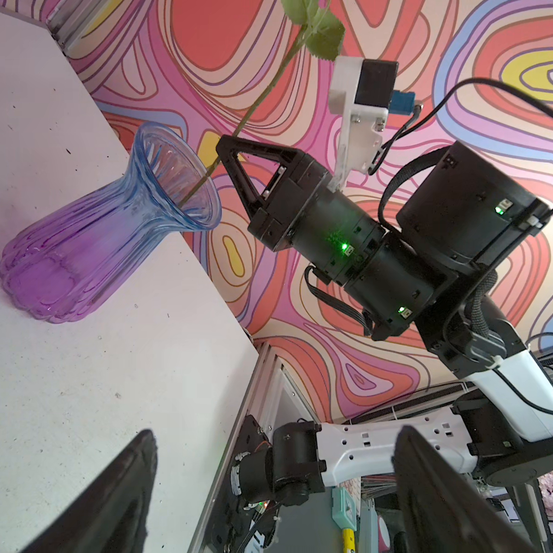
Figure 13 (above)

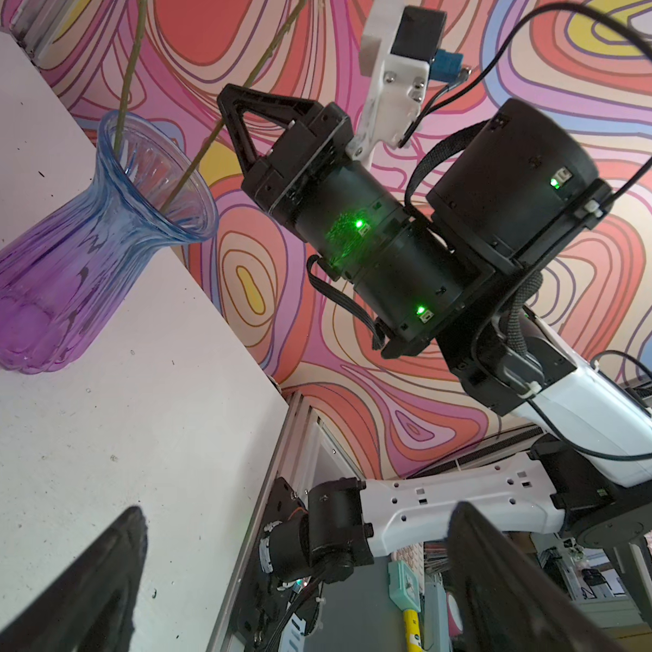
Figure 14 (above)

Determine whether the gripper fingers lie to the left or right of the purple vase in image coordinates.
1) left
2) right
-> 2
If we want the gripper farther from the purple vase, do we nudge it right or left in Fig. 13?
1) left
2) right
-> 2
